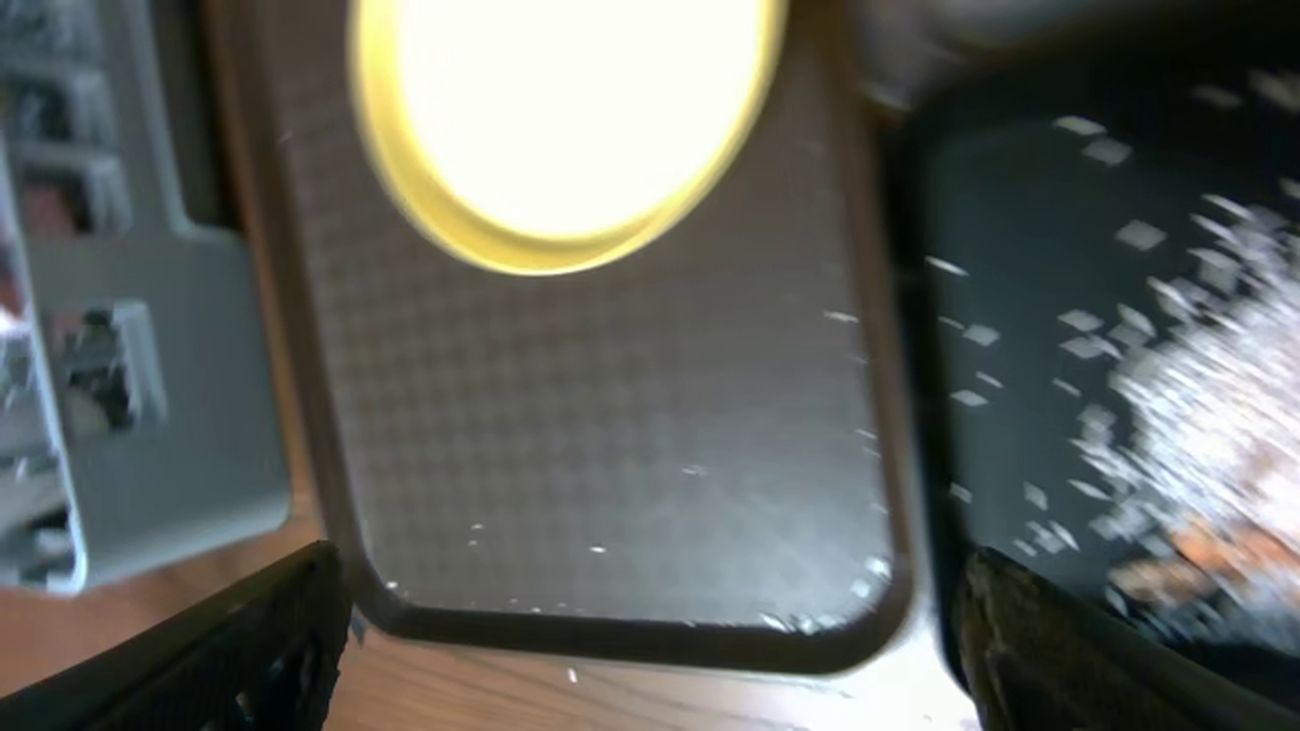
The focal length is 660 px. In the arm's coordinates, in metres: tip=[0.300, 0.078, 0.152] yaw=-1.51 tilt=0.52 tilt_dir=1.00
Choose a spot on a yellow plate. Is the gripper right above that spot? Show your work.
Yellow plate: at (557, 112)
Going straight down, the gripper lands at: (831, 408)
Error right in the image ≈ -0.114 m
Error up in the image ≈ 0.113 m
Image right, in the arm's axes = (cos(yaw), sin(yaw)) = (cos(-1.51), sin(-1.51)) = (0.061, -0.998)
Image up, in the arm's axes = (-sin(yaw), cos(yaw)) = (0.998, 0.061)
Move = error right × image right + error up × image up = -0.114 × (0.061, -0.998) + 0.113 × (0.998, 0.061) = (0.106, 0.121) m
Target = tip + move = (0.300, 0.078) + (0.106, 0.121) = (0.406, 0.199) m
Distance to move = √(0.106² + 0.121²) = 0.161 m
Lined up (within 0.02 m)? 0.161 ≥ 0.02, so no
